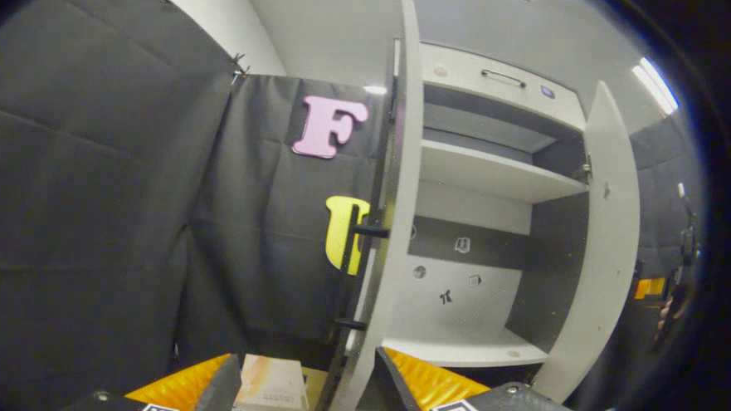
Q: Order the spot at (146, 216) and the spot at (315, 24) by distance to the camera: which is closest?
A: spot at (146, 216)
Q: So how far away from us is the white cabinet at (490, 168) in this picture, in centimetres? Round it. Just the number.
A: 54
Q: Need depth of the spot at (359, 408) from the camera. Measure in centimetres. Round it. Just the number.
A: 44
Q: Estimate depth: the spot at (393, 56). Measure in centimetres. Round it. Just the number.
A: 52
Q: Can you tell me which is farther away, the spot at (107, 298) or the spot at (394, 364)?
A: spot at (107, 298)
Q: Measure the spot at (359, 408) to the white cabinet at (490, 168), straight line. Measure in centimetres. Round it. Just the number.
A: 67
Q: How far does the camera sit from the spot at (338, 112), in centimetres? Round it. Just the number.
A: 110
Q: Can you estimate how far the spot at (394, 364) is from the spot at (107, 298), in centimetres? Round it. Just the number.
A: 82
